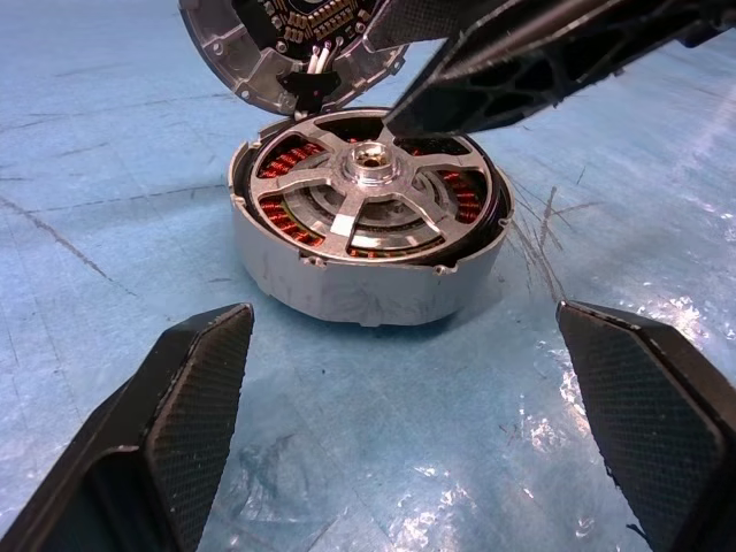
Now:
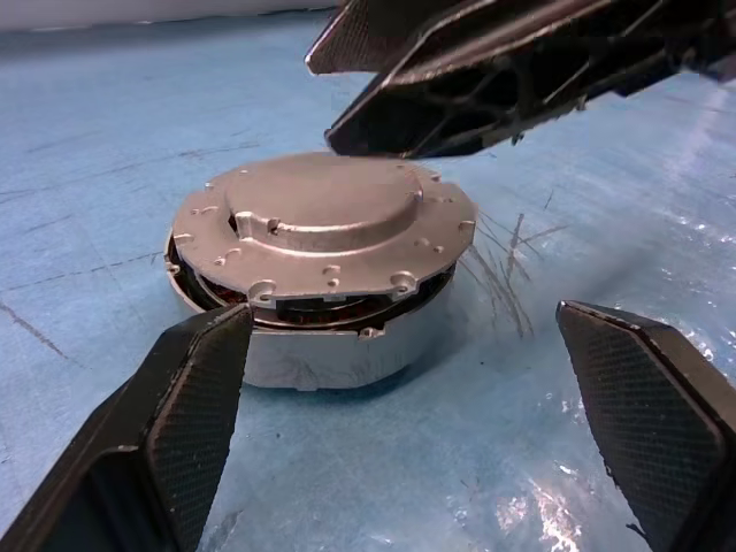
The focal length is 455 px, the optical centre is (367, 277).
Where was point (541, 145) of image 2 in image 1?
[575, 122]
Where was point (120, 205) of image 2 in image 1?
[155, 138]
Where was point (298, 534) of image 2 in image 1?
[346, 461]
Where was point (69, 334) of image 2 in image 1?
[112, 257]
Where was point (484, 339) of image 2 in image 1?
[520, 300]
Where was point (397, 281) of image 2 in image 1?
moved
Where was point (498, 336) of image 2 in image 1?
[533, 298]
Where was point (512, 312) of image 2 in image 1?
[546, 277]
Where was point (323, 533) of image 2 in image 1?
[370, 462]
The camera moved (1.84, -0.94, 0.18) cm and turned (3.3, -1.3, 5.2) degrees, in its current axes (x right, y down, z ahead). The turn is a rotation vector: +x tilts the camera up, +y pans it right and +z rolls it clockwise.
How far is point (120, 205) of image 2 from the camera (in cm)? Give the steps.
In image 1: (155, 138)
Lens distortion: small
Corrected for the turn = (155, 138) rotated by (-3.3, 1.3, -5.2) degrees = (160, 186)
Shift in x = 160 - 120 = 40 px
Pixels from centre = 160 - 367 = -207 px
Depth = (focal length × move right - pixels from centre × move ahead) / shift = (455 × 1.84 - (-207) × 0.18) / 40 = (837.2 - (-37.26)) / 40 = 874.46 / 40 = 21.9 cm
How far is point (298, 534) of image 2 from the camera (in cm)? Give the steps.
In image 1: (346, 461)
Lens distortion: small
Corrected for the turn = (346, 461) rotated by (-3.3, 1.3, -5.2) degrees = (374, 493)
Shift in x = 374 - 298 = 76 px
Pixels from centre = 374 - 367 = 7 px
Depth = (focal length × move right - pixels from centre × move ahead) / shift = (455 × 1.84 - 7 × 0.18) / 76 = (837.2 - 1.26) / 76 = 835.94 / 76 = 11.0 cm
